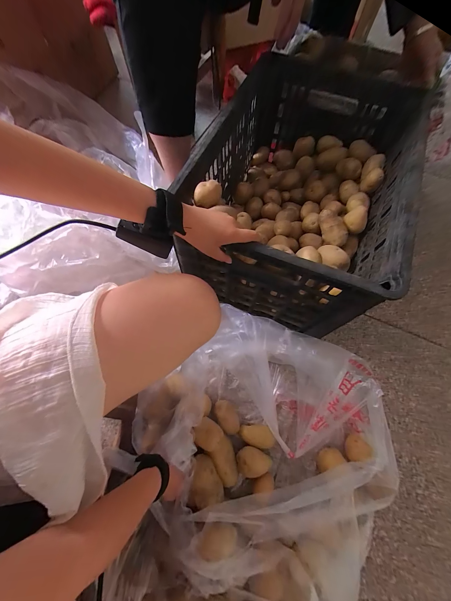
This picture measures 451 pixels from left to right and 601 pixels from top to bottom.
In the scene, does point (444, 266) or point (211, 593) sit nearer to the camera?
point (211, 593)

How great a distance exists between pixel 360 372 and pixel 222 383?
10.77 inches

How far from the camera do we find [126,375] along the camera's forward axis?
0.24m

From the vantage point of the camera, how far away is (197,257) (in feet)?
1.31

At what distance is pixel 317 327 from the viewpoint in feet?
1.50

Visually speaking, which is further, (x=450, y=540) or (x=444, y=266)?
(x=444, y=266)

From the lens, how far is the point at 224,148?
1.382 ft

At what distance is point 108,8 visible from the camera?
586 millimetres

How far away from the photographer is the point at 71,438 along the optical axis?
191 millimetres

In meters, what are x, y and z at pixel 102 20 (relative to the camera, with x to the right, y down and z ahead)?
(-0.342, -0.781, 0.630)

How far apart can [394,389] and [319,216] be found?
41.9 cm

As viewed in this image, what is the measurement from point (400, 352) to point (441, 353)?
96 millimetres

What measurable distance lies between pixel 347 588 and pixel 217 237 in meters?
0.55

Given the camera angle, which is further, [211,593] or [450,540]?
[450,540]

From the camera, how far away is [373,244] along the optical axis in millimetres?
385

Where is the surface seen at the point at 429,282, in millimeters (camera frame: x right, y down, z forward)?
(544, -47, 603)

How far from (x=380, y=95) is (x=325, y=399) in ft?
2.02

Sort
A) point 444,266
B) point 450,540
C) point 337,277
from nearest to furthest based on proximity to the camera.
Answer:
point 337,277
point 450,540
point 444,266

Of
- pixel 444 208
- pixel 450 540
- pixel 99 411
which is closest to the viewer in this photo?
pixel 99 411

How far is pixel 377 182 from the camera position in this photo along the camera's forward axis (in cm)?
43.9

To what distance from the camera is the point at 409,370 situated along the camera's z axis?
20.47 inches

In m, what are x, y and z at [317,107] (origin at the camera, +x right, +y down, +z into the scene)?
(0.214, -0.448, 0.523)

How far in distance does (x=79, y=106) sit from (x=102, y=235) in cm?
56.9
